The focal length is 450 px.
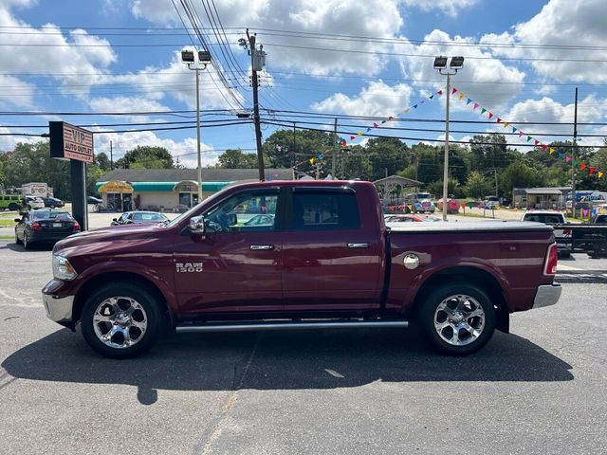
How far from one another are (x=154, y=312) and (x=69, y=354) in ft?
3.86

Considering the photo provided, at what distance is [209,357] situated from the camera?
488 centimetres

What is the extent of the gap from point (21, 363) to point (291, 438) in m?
3.21

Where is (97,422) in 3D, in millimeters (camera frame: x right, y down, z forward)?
(-1591, 1503, 3473)

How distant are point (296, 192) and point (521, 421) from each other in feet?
9.76

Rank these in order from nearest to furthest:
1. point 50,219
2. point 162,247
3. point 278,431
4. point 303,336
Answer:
point 278,431 < point 162,247 < point 303,336 < point 50,219

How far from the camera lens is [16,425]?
3.41 metres

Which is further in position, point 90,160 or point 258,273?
point 90,160

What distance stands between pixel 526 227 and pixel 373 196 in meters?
1.72

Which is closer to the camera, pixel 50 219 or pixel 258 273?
pixel 258 273

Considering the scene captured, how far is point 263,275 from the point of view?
4.73 meters

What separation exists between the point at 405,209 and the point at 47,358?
3936 centimetres

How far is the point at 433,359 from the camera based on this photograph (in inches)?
192

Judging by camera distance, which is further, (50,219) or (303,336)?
(50,219)

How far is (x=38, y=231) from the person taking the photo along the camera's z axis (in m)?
15.6

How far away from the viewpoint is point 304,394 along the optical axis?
3.97m

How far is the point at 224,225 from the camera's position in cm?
483

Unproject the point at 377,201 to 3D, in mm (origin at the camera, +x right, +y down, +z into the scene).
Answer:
(812, -288, 4977)

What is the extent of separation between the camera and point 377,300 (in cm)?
491

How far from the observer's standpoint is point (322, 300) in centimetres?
486

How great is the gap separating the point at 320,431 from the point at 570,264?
11.9 meters

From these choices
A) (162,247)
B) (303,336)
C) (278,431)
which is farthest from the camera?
(303,336)

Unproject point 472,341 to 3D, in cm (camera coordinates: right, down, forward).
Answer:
(185, 125, 492)
